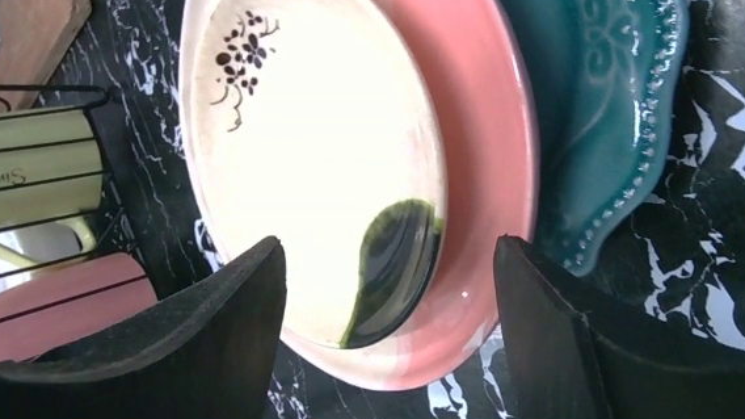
Question: which way from the gripper is the cream round plate seen at <318, 155> in the image, left or right?
Answer: left

Question: do the fingertips overshoot the cream round plate seen at <318, 155> when the gripper goes 160 mm forward? Reply YES or NO.
Answer: YES

